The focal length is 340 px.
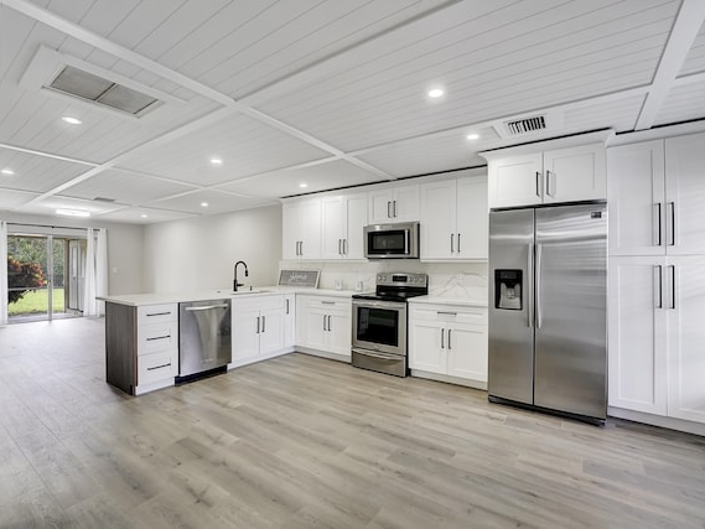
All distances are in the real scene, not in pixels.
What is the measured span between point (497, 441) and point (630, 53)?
2.61 meters

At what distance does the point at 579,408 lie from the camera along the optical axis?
9.27 ft

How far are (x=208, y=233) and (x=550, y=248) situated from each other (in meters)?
6.93

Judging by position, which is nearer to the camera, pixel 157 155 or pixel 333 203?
pixel 157 155

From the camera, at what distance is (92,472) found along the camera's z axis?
7.32ft

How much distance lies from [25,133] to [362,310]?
12.0 feet

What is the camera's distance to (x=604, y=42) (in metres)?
1.72

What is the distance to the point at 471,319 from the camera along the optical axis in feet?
11.8

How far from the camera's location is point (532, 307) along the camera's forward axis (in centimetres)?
304

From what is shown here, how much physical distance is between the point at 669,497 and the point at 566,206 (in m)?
2.13

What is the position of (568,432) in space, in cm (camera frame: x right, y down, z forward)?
(172, 134, 266)

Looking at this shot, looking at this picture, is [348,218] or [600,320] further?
[348,218]

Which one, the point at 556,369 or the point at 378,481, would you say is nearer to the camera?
the point at 378,481

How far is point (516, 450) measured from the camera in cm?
241

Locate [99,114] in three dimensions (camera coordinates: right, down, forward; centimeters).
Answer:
(-193, -115, 275)

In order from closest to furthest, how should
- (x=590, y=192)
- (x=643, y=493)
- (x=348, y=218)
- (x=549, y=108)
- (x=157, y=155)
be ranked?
1. (x=643, y=493)
2. (x=549, y=108)
3. (x=590, y=192)
4. (x=157, y=155)
5. (x=348, y=218)

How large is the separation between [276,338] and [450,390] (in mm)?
2480

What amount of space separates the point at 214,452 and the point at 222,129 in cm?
251

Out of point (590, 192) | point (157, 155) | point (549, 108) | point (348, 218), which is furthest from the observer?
point (348, 218)

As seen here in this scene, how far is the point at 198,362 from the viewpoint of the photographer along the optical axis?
13.1 feet

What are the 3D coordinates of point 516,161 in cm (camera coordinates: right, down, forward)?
(157, -98, 322)

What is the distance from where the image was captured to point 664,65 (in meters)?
1.86

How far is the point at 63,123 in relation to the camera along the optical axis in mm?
2912
